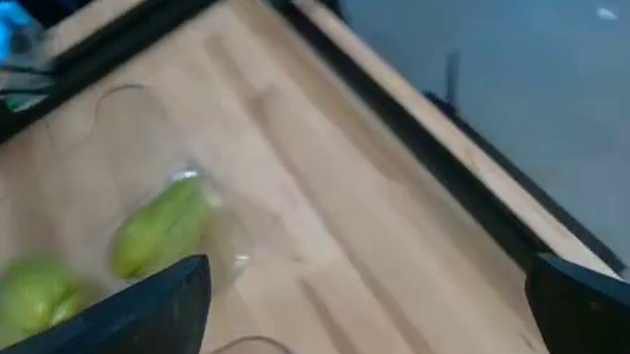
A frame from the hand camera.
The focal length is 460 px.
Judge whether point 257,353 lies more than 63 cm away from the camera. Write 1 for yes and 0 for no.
0

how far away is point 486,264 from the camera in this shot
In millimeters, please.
328 mm from the camera.

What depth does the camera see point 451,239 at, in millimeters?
Depth: 346 mm.

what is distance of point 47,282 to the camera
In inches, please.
Looks like 15.0 in.

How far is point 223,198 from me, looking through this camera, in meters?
The depth is 0.439 m.

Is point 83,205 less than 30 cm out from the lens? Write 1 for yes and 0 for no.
0

